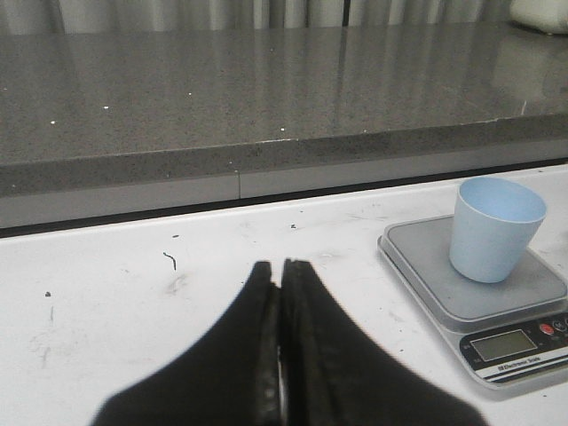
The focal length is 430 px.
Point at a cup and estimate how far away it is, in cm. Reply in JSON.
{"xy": [496, 227], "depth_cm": 37.2}
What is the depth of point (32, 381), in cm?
36.3
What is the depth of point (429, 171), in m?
0.650
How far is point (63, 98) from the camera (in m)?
0.647
